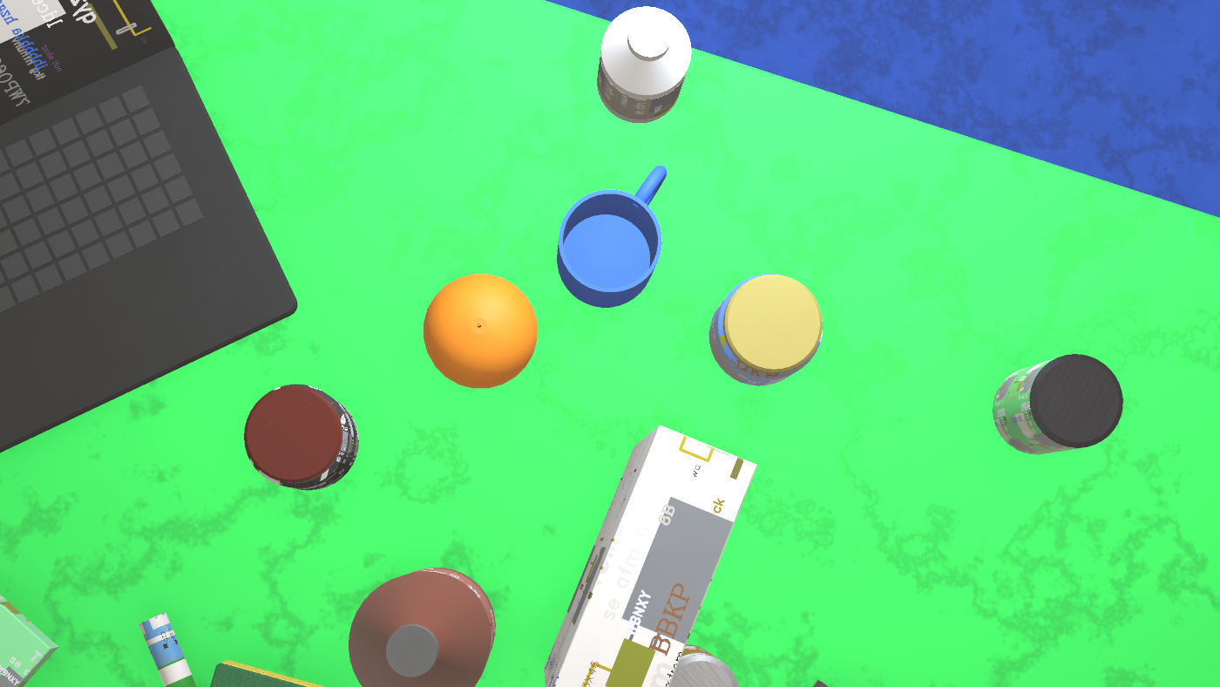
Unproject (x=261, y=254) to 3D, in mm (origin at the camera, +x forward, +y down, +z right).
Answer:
(1500, -67, -260)

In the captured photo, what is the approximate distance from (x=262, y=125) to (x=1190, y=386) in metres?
0.732

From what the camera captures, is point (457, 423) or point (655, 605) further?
point (457, 423)

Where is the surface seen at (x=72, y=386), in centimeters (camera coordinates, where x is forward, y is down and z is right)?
(148.5, 3.2, -39.7)

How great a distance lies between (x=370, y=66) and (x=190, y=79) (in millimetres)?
135

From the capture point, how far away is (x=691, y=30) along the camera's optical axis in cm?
242.4

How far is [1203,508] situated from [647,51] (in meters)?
0.550

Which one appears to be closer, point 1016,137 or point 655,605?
point 655,605

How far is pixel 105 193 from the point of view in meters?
1.498

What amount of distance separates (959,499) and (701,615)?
21.4 cm

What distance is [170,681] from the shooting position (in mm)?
1459

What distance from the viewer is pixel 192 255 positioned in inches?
58.95

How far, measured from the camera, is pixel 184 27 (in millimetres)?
1526

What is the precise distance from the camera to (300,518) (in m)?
1.494

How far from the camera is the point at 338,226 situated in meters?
1.516

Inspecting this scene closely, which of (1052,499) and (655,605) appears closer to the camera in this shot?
(655,605)

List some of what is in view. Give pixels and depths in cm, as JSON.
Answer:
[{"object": "jar", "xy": [766, 329], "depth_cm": 142.0}, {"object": "can", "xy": [1058, 405], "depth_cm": 140.1}]

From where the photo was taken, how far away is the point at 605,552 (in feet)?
4.055
